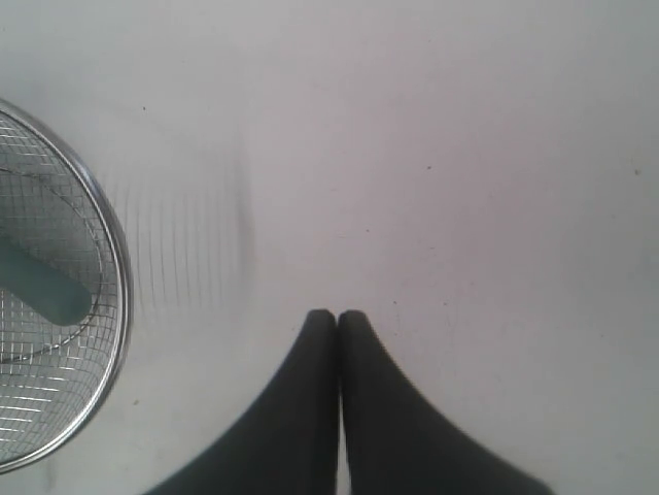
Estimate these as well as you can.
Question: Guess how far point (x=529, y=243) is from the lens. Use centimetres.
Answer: 26.7 cm, roughly.

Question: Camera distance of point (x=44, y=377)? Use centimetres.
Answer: Approximately 30.9 cm.

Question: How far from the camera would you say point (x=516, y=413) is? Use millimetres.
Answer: 277 mm or so.

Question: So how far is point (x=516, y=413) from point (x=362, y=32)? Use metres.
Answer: Roughly 0.219 m in a straight line.

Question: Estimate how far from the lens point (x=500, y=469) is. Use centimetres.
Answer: I'd say 6.2 cm.

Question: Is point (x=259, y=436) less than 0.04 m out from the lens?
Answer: No.

